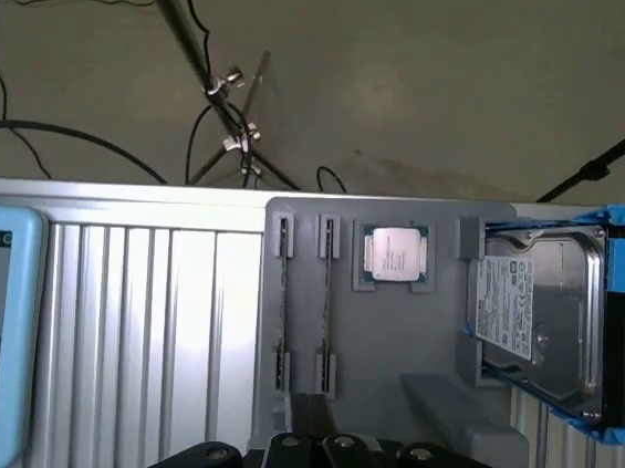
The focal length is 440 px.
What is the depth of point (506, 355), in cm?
28.7
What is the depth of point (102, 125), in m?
1.26
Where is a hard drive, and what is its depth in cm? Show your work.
Position in the image: (538, 282)
Opposite edges: (537, 227), (537, 395)
Size in pixels = 395 - 227 = 168 px
True size: about 10.0 cm
Depth = focal length * true size / size in pixels = 440 * 10.0 / 168 = 26.2 cm
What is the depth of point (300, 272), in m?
0.36
